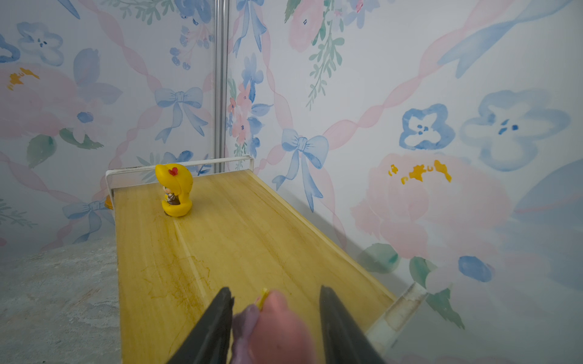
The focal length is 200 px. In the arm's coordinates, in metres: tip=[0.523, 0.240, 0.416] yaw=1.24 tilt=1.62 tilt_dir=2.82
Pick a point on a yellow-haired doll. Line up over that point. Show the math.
Yellow-haired doll: at (175, 177)
Spot straight below the gripper: (276, 312)
Offset right in the picture ≈ -0.109 m
Offset up in the picture ≈ 0.127 m
Picture right, in the arm's axes = (cos(yaw), sin(yaw)) = (cos(1.24), sin(1.24)) = (0.325, 0.946)
Picture up, in the arm's axes = (-sin(yaw), cos(yaw)) = (-0.946, 0.325)
Move = offset right × picture right + offset up × picture up = -0.109 × (0.325, 0.946) + 0.127 × (-0.946, 0.325) = (-0.156, -0.062) m
Goal = tip + move = (0.523, 0.240) + (-0.156, -0.062) = (0.367, 0.178) m
Distance to move = √((-0.156)² + (-0.062)²) = 0.168 m
Lined up before the move (within 0.02 m)? 0.168 ≥ 0.02, so no
